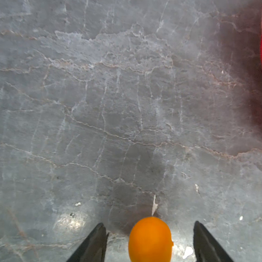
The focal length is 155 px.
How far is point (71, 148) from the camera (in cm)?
12.0
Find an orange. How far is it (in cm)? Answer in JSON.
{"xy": [149, 246], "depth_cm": 9.8}
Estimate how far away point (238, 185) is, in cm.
14.2
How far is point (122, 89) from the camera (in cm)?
12.9
